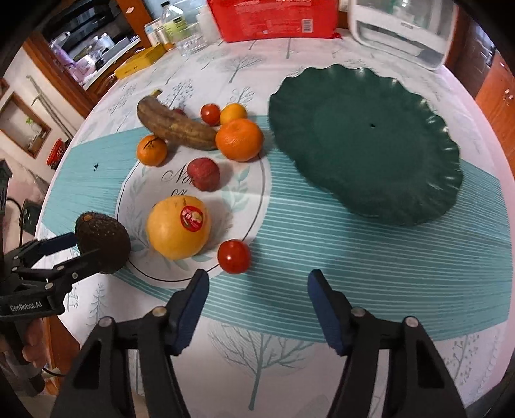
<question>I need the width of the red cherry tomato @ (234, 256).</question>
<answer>It measures about 1.0 in.</answer>
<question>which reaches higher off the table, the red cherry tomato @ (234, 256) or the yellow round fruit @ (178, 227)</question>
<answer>The yellow round fruit is taller.</answer>
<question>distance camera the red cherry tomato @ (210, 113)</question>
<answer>Around 8.2 in.</answer>
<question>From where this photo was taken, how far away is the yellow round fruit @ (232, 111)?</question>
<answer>The yellow round fruit @ (232, 111) sits about 7.6 in away.</answer>
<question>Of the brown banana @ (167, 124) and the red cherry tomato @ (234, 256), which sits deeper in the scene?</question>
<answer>The brown banana is further away.</answer>
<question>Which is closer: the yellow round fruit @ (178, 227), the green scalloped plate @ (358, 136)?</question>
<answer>Going with the yellow round fruit.</answer>
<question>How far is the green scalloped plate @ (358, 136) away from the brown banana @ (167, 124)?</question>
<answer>Around 8.2 in.</answer>
